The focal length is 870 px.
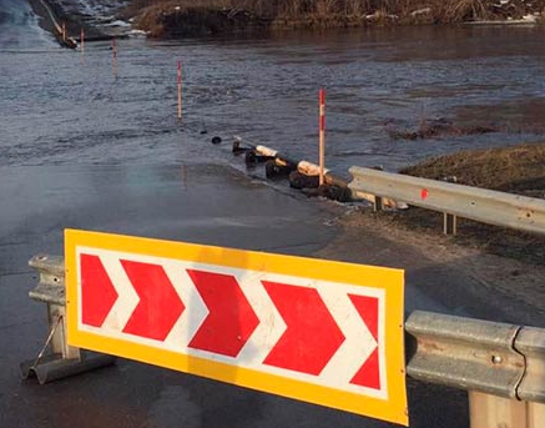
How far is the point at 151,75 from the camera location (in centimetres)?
3088

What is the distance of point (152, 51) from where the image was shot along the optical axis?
140ft

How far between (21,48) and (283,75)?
19591mm

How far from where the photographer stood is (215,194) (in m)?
11.4

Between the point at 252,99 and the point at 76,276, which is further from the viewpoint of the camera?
the point at 252,99

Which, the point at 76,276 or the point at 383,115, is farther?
the point at 383,115

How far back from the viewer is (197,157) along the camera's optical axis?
1466 cm

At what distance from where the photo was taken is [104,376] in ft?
17.9

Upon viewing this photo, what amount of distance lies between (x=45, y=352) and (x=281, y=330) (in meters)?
2.13

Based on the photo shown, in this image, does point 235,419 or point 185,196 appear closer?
point 235,419

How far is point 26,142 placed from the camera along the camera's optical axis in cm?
1701

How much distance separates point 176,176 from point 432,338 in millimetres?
9357

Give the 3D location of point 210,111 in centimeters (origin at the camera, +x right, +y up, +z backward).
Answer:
(-154, 254, -2158)

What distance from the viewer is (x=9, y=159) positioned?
15.1 m

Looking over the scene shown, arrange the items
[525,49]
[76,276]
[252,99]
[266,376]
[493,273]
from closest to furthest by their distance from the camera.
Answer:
[266,376] → [76,276] → [493,273] → [252,99] → [525,49]

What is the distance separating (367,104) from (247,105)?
314cm

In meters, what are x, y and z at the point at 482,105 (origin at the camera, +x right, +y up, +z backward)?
(5.12, 2.66, -20.87)

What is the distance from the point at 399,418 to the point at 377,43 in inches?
1631

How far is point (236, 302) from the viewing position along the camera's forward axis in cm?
435

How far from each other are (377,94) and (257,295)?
66.3ft

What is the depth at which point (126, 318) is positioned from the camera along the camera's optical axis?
495 centimetres

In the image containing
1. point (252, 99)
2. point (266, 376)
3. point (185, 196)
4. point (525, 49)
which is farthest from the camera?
point (525, 49)

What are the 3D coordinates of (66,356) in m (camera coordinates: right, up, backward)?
(-1.26, -0.87, -5.44)
